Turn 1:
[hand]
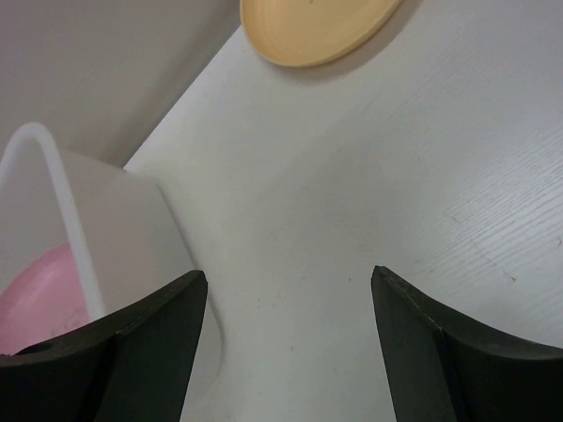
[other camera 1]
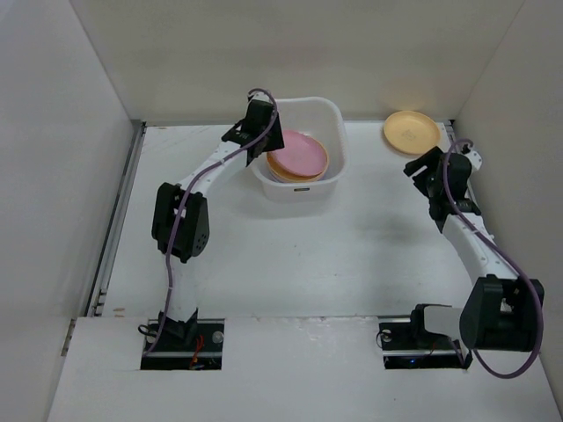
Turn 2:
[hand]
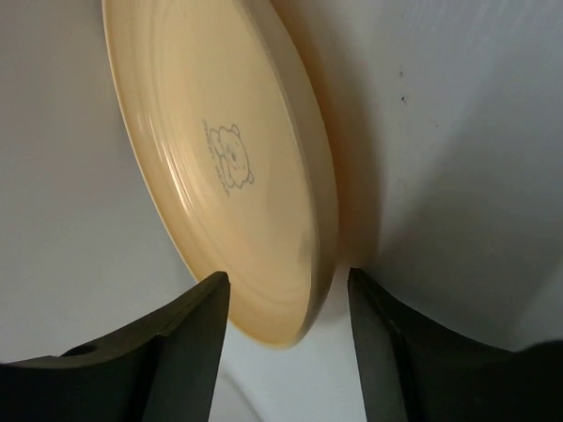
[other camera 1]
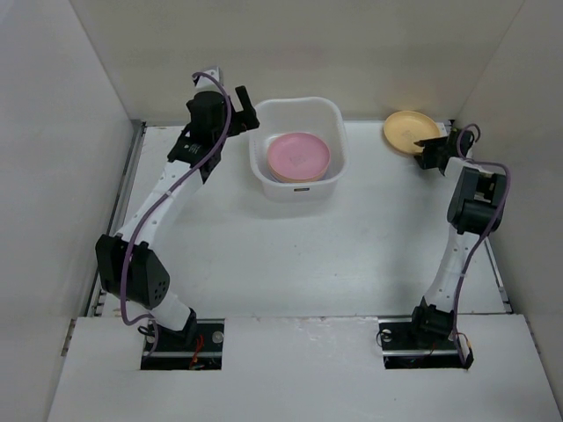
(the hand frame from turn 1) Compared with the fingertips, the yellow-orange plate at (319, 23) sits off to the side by 24 mm to the right.
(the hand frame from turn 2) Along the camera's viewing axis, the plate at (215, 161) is 204 mm out.
